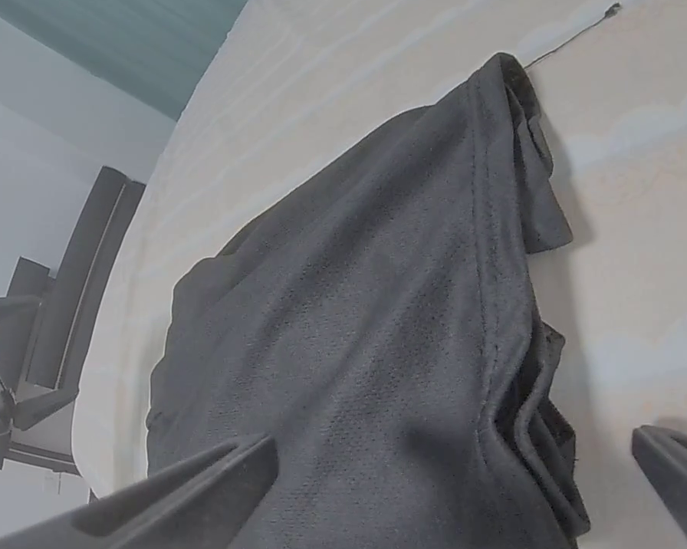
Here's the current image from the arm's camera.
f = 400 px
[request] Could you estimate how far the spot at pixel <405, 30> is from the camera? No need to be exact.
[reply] 26cm
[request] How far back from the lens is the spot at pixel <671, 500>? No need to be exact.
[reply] 6cm
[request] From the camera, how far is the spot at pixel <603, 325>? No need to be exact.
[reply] 10cm
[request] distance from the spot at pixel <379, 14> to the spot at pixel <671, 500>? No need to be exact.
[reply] 38cm
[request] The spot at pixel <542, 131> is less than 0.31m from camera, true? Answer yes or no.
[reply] Yes
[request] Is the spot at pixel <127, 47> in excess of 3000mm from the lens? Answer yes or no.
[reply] No
